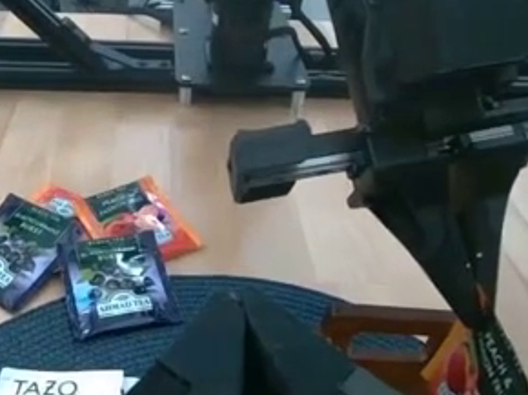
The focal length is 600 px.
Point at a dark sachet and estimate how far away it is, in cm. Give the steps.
Location: (121, 299)
Edges: (68, 292), (164, 274)
Span in the image = sqrt((164 - 68)**2 + (292 - 274)**2) = 98 px
Real span ~ 6.1 cm
Distance from the camera = focal length * real span / span in the image = 600 * 6.1 / 98 = 37.3 cm
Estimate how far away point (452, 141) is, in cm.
24.8
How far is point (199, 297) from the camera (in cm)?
37.4
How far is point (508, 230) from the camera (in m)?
0.441
